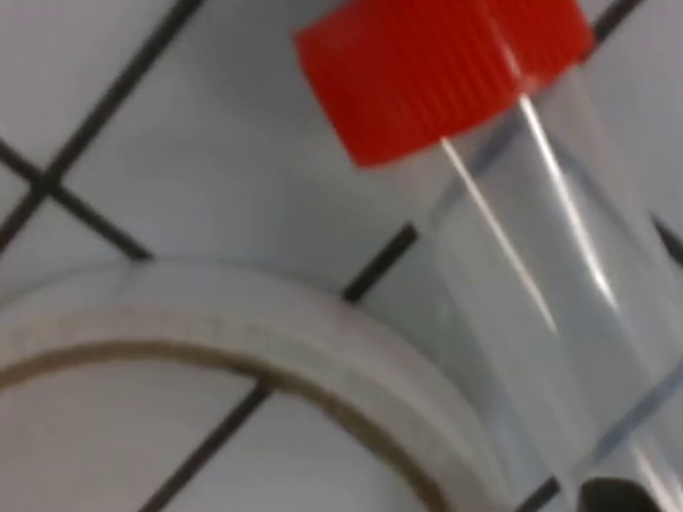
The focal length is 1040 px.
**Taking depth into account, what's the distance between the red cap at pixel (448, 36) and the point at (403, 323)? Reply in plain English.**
The red cap at pixel (448, 36) and the point at (403, 323) are 0.048 meters apart.

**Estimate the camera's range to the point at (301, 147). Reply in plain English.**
From the viewpoint of this photo, the point at (301, 147) is 0.130 meters away.

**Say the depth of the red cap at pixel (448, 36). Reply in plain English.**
The red cap at pixel (448, 36) is at a depth of 0.098 meters.

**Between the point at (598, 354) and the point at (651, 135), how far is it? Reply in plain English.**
In the real scene, the point at (651, 135) and the point at (598, 354) are separated by 0.028 meters, point to point.

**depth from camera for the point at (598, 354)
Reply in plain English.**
The estimated depth of the point at (598, 354) from the camera is 0.129 meters.

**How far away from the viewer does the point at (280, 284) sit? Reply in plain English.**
The point at (280, 284) appears at a camera distance of 0.133 meters.

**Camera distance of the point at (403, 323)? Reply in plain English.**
From where the picture was taken, the point at (403, 323) is about 0.135 meters away.

